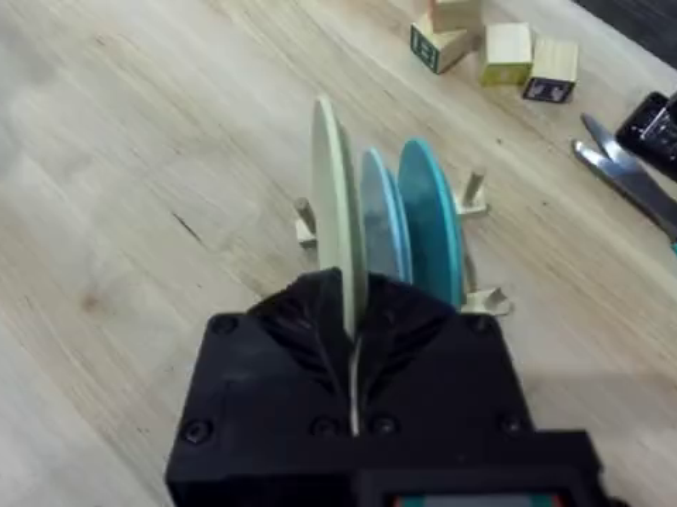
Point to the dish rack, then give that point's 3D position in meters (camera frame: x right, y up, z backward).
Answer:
(487, 299), at (0.093, -0.029, -0.322)

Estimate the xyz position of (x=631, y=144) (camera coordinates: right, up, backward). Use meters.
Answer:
(0.196, 0.073, -0.340)

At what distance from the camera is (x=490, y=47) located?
34.2cm

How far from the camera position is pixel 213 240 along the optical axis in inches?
14.30

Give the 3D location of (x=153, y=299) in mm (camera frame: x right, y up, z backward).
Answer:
(-127, -32, -358)

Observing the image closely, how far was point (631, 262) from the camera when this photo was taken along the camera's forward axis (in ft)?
1.087

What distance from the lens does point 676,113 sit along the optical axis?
0.302m

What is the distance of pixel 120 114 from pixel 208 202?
10.2 centimetres

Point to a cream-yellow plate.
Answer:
(336, 185)

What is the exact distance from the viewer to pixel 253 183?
370 mm

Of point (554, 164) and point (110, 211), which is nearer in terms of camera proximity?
point (554, 164)

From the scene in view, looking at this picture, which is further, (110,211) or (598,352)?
(110,211)

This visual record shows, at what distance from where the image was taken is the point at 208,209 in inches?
14.53

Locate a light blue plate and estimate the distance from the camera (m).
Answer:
(378, 211), 0.239 m

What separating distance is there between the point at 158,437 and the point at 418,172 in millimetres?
239

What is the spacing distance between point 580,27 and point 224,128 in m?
0.271

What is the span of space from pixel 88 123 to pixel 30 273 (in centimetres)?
12.0

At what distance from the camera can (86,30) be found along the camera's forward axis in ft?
1.359

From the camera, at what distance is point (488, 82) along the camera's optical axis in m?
0.364

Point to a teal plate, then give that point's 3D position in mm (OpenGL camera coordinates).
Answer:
(428, 211), at (41, 19, -236)

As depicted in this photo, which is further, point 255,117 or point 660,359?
point 255,117
